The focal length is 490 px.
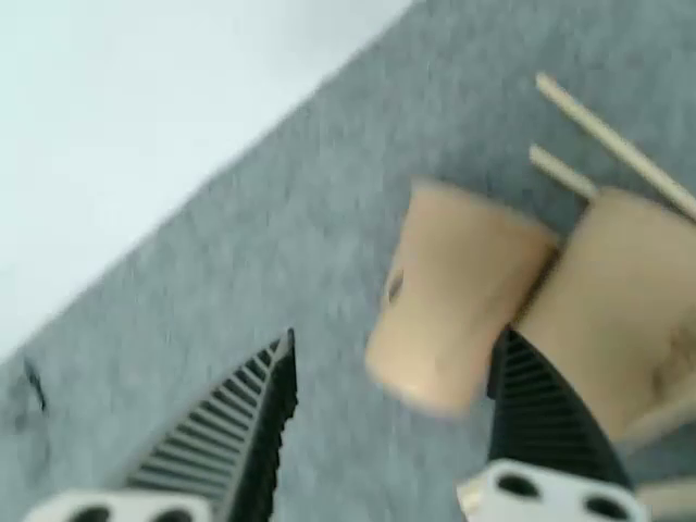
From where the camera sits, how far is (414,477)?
24.3 centimetres

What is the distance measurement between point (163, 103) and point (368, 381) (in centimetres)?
21.8

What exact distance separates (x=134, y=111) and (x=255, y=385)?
0.890ft

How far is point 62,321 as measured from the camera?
1.158ft

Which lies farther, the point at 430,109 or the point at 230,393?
the point at 430,109

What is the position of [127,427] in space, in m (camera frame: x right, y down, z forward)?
(-0.131, 0.108, 0.311)

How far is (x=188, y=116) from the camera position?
336mm

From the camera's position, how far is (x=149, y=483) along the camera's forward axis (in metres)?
0.08

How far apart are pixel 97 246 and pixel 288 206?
0.18 meters

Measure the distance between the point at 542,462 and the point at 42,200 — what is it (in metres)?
0.37

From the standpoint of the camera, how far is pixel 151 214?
0.39 meters

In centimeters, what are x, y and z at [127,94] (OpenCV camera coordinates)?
(-12.9, -10.0, 30.8)

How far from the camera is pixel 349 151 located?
30.3 centimetres

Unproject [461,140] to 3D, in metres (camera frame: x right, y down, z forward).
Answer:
(0.070, -0.064, 0.277)

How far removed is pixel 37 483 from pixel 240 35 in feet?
1.04

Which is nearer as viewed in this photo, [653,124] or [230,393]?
[230,393]

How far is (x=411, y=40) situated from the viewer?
299mm

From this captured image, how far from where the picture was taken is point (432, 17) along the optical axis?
0.973 feet

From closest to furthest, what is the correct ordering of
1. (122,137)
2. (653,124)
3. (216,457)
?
1. (216,457)
2. (653,124)
3. (122,137)

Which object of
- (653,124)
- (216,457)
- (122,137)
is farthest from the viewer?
(122,137)

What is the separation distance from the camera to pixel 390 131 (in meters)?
0.29

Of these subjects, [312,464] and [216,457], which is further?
[312,464]

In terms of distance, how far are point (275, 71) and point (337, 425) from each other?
0.23 metres
